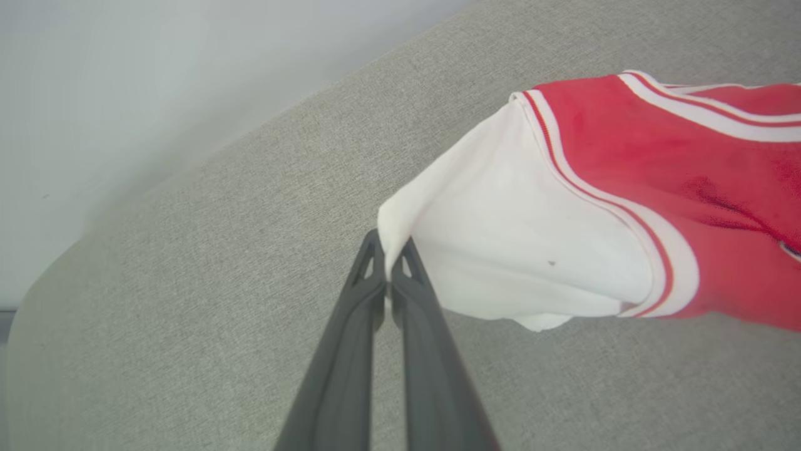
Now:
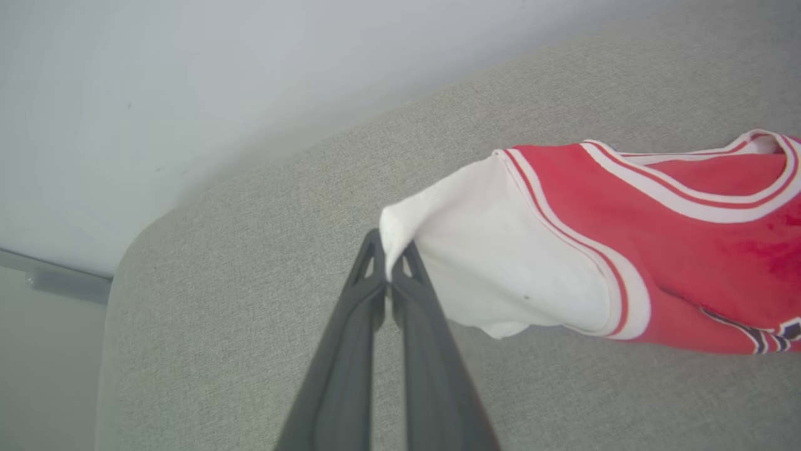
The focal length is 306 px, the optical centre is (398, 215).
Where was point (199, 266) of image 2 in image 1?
[78, 339]
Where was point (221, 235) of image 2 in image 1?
[97, 295]
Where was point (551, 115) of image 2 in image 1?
[499, 93]
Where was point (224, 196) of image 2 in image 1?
[96, 240]
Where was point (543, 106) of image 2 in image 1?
[488, 80]
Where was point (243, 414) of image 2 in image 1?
out of view
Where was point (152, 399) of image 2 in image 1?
out of view
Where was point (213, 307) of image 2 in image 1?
[98, 394]
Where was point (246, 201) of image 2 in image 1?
[121, 245]
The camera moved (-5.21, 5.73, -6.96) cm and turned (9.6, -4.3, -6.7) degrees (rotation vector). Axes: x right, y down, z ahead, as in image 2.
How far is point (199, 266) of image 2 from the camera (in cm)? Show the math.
In image 1: (78, 339)
Lens distortion: too large to triangulate
Estimated depth ≈ 29.9 cm
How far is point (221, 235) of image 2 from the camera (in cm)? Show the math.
In image 1: (97, 295)
Lens distortion: too large to triangulate
Estimated depth ≈ 31.2 cm
